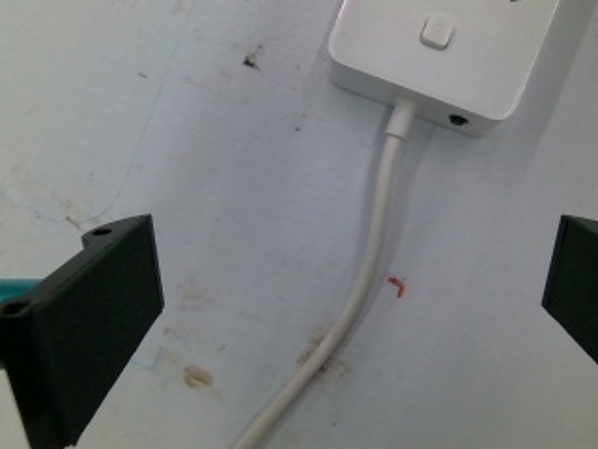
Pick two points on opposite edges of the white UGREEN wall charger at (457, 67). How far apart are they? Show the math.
Physical size ≈ 8.5 cm
Edges: (333, 67), (531, 67)
Size in the image = 531 - 333 = 198 px
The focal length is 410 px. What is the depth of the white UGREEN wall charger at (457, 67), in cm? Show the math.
Depth = focal length * physical size / size in the image = 410 * 8.5 / 198 = 17.6 cm
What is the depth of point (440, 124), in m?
0.199
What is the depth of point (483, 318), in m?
0.200
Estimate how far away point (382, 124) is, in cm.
20.4
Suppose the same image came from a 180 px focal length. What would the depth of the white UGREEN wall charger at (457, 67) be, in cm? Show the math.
Depth = focal length * physical size / size in the image = 180 * 8.5 / 198 = 7.7 cm
